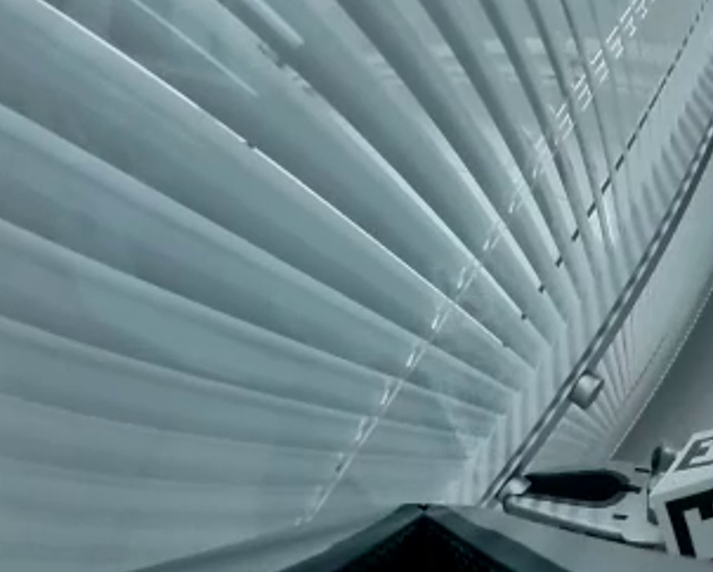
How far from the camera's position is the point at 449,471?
0.25 m

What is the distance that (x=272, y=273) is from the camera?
0.11 m

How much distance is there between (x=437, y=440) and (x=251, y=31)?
0.749 feet

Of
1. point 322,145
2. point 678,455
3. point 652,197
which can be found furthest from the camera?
point 652,197

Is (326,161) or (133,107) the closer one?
(133,107)

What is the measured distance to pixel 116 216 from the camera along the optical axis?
0.276 ft

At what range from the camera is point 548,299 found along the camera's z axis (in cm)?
22.7

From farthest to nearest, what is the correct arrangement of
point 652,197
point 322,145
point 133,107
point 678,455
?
point 652,197, point 678,455, point 322,145, point 133,107

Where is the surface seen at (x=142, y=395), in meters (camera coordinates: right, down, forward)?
(-0.068, 0.032, 0.103)

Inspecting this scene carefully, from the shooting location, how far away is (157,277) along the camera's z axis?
3.74 inches

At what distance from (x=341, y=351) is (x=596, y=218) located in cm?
20.8

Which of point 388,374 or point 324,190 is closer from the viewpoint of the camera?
point 324,190

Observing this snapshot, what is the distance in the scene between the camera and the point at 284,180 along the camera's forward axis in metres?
0.10

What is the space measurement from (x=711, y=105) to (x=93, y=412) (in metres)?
0.52

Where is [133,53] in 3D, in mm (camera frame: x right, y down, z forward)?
(-53, -54, 72)

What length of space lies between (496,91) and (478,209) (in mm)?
51

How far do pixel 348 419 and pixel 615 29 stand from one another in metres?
0.26

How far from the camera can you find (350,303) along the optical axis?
0.447 ft

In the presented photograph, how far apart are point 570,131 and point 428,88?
0.345ft

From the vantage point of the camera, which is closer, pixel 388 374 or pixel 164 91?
pixel 164 91

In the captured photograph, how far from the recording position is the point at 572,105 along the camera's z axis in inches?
6.32

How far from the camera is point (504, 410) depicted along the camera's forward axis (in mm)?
258

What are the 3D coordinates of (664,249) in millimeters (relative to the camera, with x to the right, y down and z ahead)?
(279, -43, 256)
